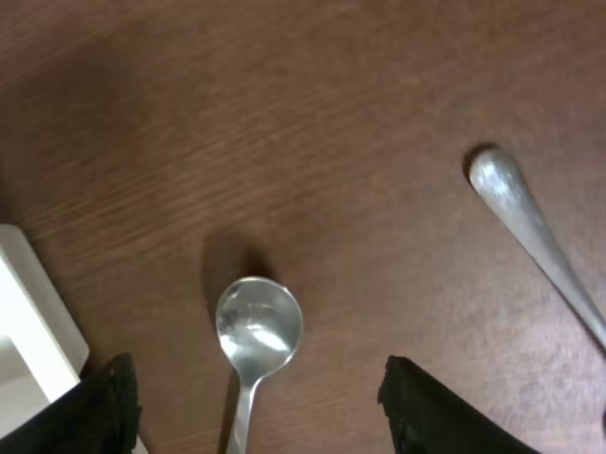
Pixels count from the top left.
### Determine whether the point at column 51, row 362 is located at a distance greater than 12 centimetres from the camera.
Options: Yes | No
Yes

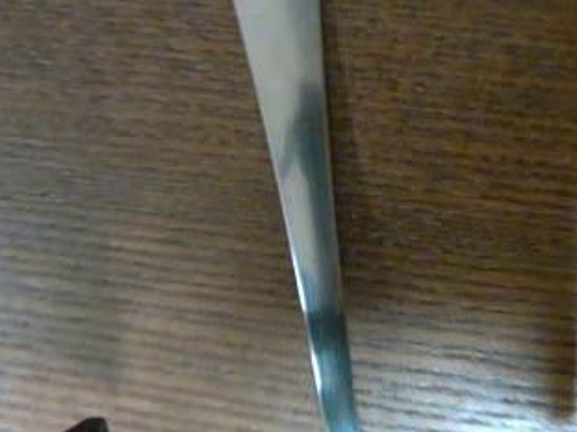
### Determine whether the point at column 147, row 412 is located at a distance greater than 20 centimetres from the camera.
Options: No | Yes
No

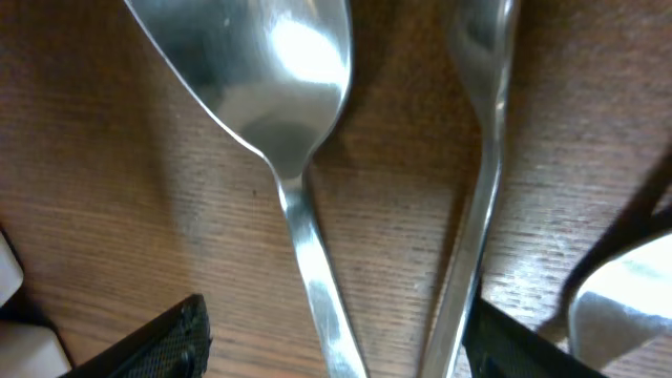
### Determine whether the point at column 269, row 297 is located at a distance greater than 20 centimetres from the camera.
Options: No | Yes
No

